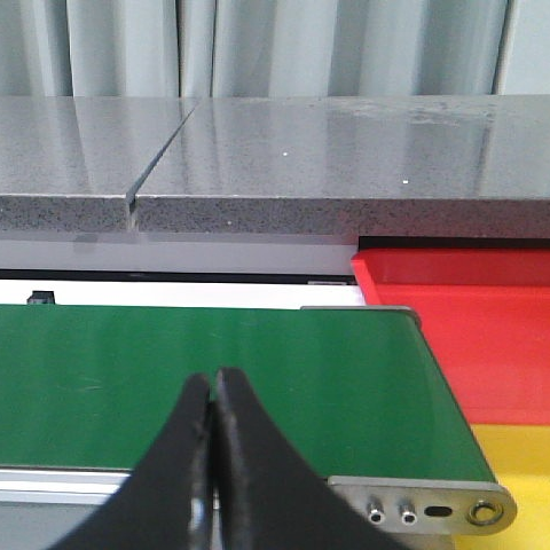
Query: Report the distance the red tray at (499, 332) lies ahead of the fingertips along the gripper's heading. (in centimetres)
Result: 33.9
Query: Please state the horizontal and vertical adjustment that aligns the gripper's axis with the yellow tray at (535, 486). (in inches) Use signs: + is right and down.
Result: +7.4, +6.7
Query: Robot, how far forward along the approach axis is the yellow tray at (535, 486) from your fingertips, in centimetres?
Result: 17.1
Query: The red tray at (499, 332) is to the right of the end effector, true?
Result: Yes
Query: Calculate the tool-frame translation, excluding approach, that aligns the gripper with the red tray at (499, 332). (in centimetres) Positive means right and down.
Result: +24.3, +15.7
